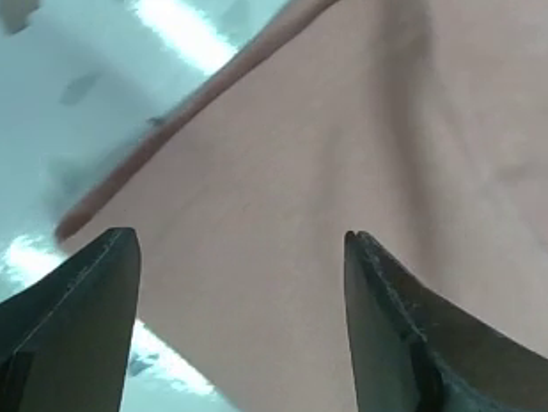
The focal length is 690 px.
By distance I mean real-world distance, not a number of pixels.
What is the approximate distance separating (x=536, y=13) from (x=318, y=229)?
0.365 ft

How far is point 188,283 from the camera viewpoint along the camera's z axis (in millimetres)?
231

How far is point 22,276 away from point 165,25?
0.09 meters

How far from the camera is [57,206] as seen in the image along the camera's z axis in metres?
0.21

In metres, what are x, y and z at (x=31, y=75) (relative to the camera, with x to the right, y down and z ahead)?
(-0.069, -0.037, 0.195)

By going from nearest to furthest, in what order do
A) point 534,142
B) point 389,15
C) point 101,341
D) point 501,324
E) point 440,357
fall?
1. point 440,357
2. point 101,341
3. point 389,15
4. point 534,142
5. point 501,324

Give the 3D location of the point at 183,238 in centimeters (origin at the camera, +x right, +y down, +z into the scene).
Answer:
(-2.9, 1.0, 22.6)

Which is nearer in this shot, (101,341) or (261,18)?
(101,341)

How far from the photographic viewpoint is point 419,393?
0.253 feet

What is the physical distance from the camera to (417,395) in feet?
0.26

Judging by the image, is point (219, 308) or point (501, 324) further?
point (501, 324)

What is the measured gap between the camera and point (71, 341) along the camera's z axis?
99 mm

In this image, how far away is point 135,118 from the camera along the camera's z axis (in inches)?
8.21

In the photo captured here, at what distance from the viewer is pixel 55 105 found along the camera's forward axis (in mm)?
200

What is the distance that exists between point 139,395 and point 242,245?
6.1cm

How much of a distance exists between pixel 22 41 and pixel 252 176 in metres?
0.08

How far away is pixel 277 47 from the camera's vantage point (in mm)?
216

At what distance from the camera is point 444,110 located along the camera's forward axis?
24.3 centimetres

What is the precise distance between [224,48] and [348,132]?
0.171 feet

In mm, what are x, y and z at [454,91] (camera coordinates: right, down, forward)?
(64, -41, 242)

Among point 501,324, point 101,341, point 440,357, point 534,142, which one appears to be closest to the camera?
point 440,357

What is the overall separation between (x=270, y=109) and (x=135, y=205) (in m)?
0.05

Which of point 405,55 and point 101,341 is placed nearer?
point 101,341
